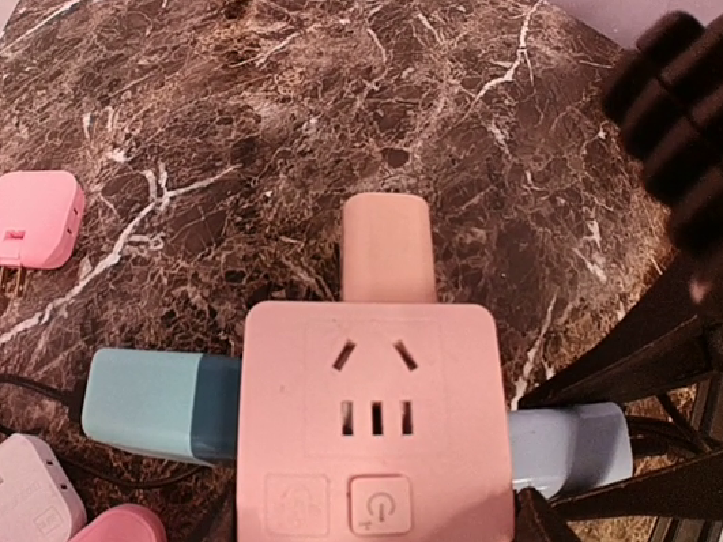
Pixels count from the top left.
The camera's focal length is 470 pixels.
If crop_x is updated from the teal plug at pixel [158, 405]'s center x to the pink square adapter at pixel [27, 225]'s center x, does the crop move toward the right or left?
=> left
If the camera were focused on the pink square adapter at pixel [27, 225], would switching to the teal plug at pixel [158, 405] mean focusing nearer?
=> yes
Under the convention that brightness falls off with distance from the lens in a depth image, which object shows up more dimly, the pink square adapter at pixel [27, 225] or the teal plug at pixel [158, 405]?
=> the pink square adapter
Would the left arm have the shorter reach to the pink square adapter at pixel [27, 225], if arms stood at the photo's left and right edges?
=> yes
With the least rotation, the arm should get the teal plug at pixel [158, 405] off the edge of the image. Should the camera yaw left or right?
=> right
